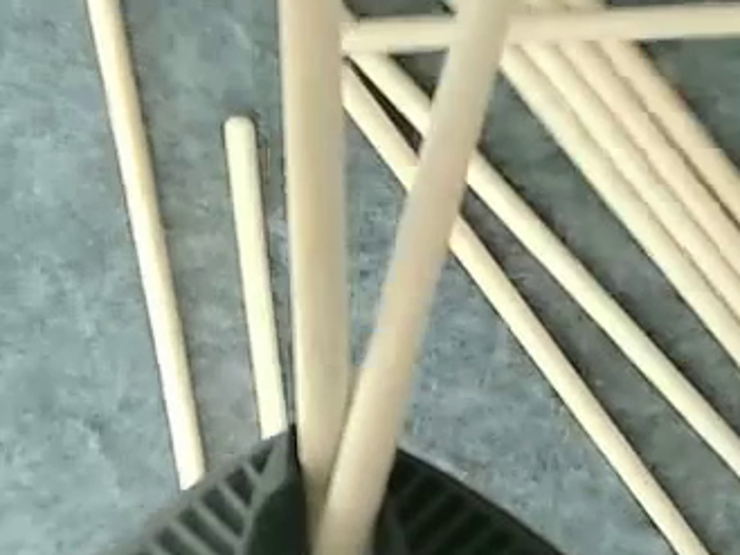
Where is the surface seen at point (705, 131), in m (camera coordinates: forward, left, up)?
(0.200, -0.066, 0.029)

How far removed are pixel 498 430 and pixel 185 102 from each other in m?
0.10

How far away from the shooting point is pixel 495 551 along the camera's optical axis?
107mm

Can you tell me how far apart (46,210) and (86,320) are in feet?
0.08

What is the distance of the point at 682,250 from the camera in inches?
8.18

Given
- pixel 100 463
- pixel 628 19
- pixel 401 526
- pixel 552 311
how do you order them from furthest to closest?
pixel 100 463, pixel 552 311, pixel 628 19, pixel 401 526

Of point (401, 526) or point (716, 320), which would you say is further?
point (716, 320)

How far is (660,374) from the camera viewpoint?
8.48 inches

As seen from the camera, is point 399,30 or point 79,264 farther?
point 79,264

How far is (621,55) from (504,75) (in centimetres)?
2.3

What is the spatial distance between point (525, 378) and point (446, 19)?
78mm

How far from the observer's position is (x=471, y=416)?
0.23m

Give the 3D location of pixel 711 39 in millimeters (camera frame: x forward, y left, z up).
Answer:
(197, -66, 46)

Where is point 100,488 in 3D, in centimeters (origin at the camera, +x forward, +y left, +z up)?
(23.8, 6.3, -4.9)

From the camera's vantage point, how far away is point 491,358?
0.22 metres

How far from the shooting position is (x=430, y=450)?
0.23m

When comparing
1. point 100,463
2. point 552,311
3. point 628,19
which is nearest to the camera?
point 628,19

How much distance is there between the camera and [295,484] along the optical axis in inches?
4.81

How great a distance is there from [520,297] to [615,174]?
3.3 centimetres

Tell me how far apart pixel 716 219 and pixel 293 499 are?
120mm

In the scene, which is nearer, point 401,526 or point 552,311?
point 401,526

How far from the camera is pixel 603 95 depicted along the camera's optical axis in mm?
197

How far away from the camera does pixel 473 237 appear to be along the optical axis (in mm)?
211
